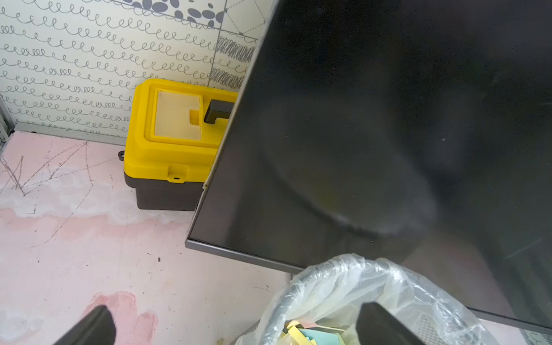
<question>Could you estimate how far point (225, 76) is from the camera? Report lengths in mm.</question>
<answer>Roughly 478 mm.</answer>
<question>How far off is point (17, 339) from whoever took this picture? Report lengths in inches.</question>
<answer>11.6 in or so.</answer>
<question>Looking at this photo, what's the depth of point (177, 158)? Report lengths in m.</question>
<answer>Roughly 0.357 m from the viewpoint.</answer>
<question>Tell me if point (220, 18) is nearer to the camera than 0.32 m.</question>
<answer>no</answer>
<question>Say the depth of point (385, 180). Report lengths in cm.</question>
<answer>The camera is 20.2 cm from point (385, 180).</answer>
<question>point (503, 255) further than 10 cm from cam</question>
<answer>yes</answer>
